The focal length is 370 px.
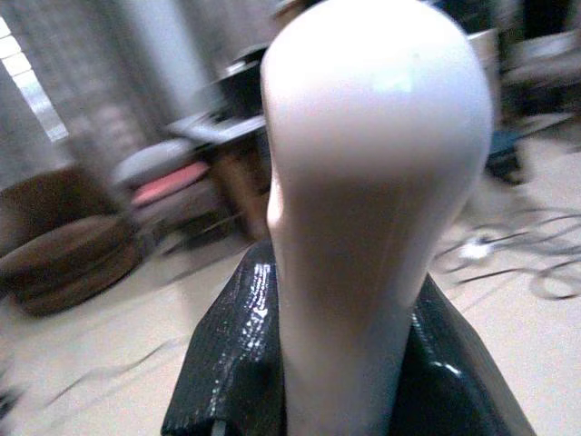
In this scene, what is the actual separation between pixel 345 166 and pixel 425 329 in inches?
1.14

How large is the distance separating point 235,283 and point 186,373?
1.9cm

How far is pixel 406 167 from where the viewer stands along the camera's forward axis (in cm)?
5.2

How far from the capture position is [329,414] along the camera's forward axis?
60mm

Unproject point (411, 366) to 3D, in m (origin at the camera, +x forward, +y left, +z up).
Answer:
(0.058, -0.019, -0.023)

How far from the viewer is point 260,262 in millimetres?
68

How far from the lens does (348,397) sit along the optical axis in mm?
58

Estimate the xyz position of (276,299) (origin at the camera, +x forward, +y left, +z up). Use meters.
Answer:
(0.061, 0.003, -0.013)

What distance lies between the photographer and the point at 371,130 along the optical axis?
5.1 cm

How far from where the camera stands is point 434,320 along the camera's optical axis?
6.0 cm

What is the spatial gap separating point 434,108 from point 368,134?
0.010 m

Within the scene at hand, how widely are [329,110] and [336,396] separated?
4.4 cm

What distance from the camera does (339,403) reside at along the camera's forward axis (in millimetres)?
59

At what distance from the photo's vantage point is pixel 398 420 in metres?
0.062

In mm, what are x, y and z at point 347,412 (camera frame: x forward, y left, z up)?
(60, -9, -32)

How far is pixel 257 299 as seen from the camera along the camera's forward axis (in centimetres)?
6.1
